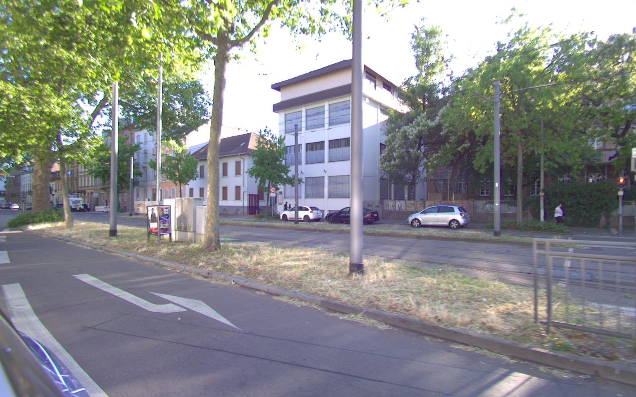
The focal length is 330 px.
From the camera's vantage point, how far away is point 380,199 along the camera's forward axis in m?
36.0

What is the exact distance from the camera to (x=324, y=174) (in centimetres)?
3489

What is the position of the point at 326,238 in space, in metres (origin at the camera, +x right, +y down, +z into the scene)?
(0.66, 1.91, 16.02)

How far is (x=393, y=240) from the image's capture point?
14904mm

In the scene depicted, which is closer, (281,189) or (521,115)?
(521,115)

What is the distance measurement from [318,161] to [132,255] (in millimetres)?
28026

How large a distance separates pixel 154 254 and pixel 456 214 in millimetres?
18884

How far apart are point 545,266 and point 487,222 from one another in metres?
18.8

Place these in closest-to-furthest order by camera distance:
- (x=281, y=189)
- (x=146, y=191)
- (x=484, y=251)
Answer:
(x=484, y=251) < (x=281, y=189) < (x=146, y=191)

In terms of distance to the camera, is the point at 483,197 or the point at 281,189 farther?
the point at 483,197

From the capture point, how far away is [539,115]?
20.2 metres

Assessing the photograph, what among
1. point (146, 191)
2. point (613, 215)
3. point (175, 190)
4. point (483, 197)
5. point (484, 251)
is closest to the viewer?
point (484, 251)

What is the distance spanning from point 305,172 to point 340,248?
25235mm

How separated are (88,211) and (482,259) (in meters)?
75.4

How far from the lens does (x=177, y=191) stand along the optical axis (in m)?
53.4

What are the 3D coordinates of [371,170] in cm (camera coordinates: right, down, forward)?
(605, -276, 3440)

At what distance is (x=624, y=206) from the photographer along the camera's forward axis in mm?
17150

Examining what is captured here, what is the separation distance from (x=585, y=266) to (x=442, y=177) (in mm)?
39371

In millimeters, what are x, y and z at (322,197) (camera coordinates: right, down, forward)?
(1016, 1, 35271)

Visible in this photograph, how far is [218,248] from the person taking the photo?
8.29m

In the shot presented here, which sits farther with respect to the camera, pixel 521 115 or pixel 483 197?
pixel 483 197

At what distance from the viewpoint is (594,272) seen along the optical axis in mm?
7492

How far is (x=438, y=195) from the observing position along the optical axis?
1559 inches
